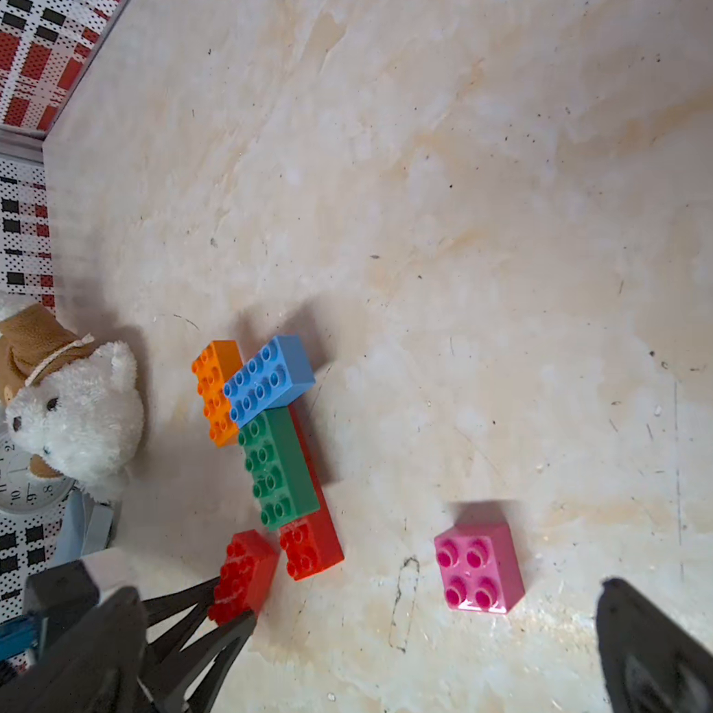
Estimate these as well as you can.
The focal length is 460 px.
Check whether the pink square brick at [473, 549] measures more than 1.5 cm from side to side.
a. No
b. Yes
b.

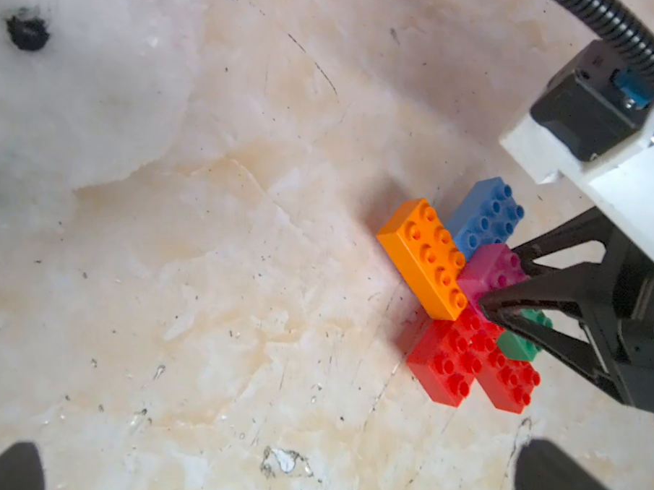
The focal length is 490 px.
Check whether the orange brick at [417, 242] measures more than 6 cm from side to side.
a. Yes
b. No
b.

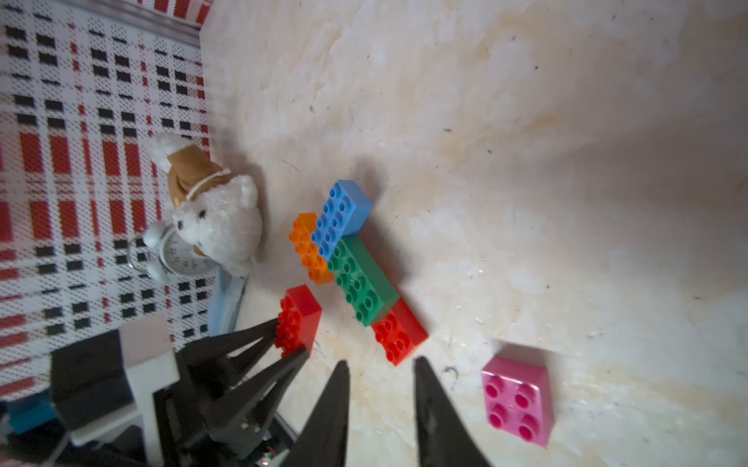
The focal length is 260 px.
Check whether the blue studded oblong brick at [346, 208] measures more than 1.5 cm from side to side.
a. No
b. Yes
b.

